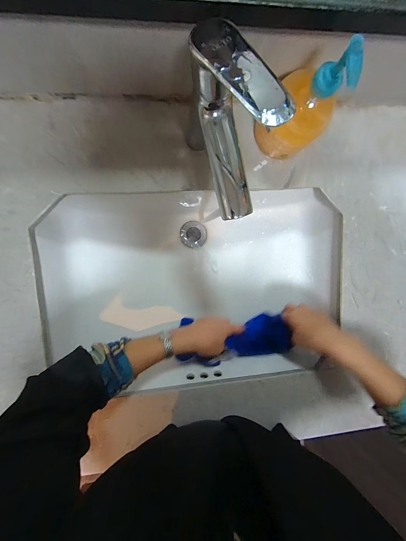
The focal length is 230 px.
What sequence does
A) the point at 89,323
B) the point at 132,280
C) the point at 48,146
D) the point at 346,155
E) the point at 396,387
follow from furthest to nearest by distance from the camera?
the point at 132,280, the point at 89,323, the point at 346,155, the point at 48,146, the point at 396,387

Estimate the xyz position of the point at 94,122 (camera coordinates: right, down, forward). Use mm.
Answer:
(-161, -219, 340)

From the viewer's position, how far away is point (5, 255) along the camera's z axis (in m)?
0.34

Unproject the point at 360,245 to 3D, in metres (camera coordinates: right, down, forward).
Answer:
(0.284, -0.046, 0.415)

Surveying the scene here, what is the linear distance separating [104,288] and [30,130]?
0.28 m

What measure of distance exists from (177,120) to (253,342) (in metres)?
0.42

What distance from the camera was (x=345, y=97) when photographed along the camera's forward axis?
373mm

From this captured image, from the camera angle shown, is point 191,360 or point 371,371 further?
point 191,360

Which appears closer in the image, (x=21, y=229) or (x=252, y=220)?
(x=21, y=229)

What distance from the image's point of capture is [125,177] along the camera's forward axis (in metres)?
0.35

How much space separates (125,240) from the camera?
0.49 metres

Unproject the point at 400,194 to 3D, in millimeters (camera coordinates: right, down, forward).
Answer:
(356, -138, 415)

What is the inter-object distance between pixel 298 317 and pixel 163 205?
35.6cm

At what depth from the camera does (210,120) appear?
0.820 ft

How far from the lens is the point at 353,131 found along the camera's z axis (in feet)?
1.26

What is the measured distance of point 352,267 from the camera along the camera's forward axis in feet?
1.37

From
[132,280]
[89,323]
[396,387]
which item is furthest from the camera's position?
[132,280]

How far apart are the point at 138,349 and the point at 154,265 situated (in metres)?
0.22

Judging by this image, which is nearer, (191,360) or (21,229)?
(21,229)

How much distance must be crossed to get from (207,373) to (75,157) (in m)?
0.43

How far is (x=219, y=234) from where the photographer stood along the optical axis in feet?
1.77

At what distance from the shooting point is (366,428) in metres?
0.44

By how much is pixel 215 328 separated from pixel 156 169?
0.28m
